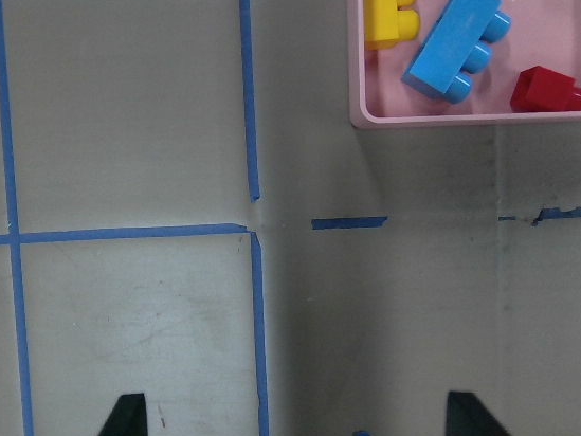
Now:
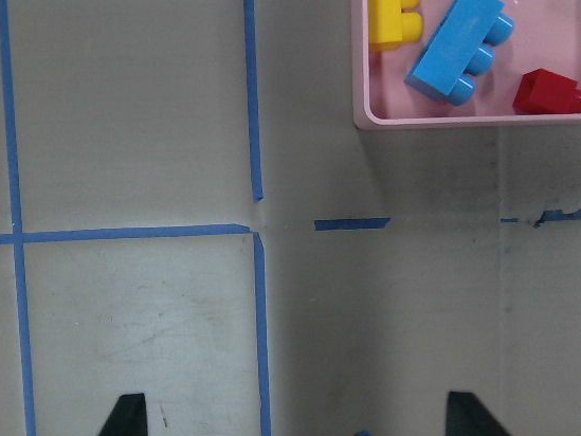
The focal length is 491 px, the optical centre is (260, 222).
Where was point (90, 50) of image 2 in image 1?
[85, 49]
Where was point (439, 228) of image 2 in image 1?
[437, 226]
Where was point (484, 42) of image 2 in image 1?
[480, 40]
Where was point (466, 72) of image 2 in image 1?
[463, 70]
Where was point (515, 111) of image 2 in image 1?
[513, 109]
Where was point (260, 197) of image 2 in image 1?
[257, 196]
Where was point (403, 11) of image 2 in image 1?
[399, 8]
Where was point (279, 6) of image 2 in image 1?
[275, 5]
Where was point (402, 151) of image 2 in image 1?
[399, 150]
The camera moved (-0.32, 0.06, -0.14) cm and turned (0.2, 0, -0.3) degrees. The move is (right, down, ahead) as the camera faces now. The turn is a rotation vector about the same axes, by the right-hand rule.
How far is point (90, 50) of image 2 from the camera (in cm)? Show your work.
Match in image 1: (85, 49)
Lens distortion: small
Corrected for the turn = (85, 49) rotated by (-0.2, 0, 0.3) degrees = (86, 50)
Shift in x = 86 - 90 = -4 px, too small to triangulate
Depth by eye ≈ 47.5 cm
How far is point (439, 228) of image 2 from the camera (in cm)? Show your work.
Match in image 1: (437, 226)
Lens distortion: small
Corrected for the turn = (437, 226) rotated by (-0.2, 0, 0.3) degrees = (437, 229)
Shift in x = 437 - 439 = -2 px, too small to triangulate
Depth by eye ≈ 48.0 cm
